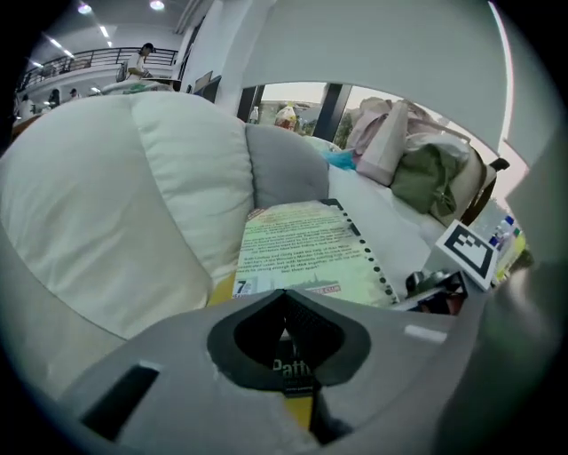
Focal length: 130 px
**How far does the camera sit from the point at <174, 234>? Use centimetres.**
Approximately 13.9 centimetres.

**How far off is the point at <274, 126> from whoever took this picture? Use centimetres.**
Approximately 29.6 centimetres.

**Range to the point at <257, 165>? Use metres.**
Approximately 0.250 metres.

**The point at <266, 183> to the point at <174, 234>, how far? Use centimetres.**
Approximately 18.0 centimetres.

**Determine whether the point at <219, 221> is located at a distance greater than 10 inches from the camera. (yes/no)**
No.

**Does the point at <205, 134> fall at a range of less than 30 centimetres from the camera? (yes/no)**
Yes.

